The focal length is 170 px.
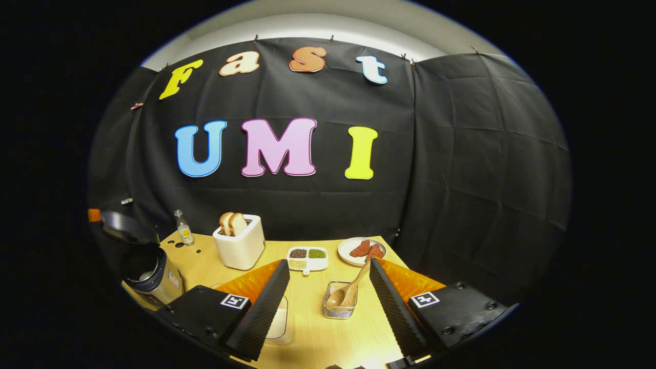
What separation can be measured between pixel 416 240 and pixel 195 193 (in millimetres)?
1308

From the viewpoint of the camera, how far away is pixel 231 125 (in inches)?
25.33

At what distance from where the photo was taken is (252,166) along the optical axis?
28.05 inches

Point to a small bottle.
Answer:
(183, 228)

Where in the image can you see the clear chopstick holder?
(339, 311)

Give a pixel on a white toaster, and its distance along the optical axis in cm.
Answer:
(240,246), 43.8 cm

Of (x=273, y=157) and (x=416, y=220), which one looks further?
(x=416, y=220)

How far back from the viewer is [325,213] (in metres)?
0.85

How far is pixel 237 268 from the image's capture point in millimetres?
452

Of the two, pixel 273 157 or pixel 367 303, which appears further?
pixel 273 157

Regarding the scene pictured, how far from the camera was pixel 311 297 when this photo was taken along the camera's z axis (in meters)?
0.38

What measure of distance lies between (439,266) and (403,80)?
1.39 metres

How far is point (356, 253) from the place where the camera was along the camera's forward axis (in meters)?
0.60

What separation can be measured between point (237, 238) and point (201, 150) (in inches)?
21.81

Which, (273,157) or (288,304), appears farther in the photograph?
(273,157)

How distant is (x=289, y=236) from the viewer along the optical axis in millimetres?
822

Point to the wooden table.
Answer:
(318, 338)

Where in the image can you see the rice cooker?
(148, 271)

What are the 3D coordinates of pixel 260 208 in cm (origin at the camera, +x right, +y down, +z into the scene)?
(-33.6, 11.3, 75.9)

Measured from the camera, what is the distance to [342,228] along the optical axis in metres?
0.89

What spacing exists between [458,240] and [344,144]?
33.51 inches

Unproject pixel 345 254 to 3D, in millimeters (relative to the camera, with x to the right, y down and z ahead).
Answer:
(67, 296, 604)
